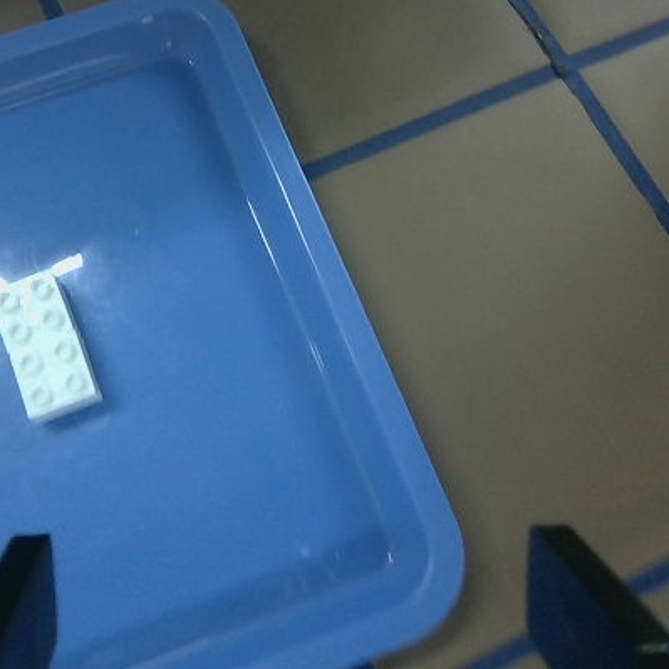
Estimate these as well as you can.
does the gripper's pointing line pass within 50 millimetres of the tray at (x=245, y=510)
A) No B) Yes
A
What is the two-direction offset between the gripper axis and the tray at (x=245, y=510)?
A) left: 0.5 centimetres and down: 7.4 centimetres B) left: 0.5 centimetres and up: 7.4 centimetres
A
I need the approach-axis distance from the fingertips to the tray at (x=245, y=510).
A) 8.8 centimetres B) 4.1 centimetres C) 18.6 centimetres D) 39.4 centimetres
C
